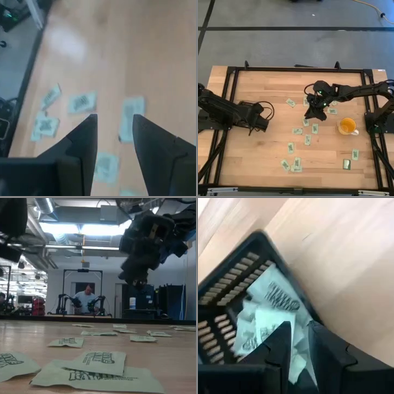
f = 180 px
Seen from the camera, of point (237,214) and point (318,318) the further one is point (237,214).
The distance separating point (318,318) and the shallow black slotted bin at (219,293) is roughly 9.5 cm.
The depth at the shallow black slotted bin at (219,293) is 16.1 cm.
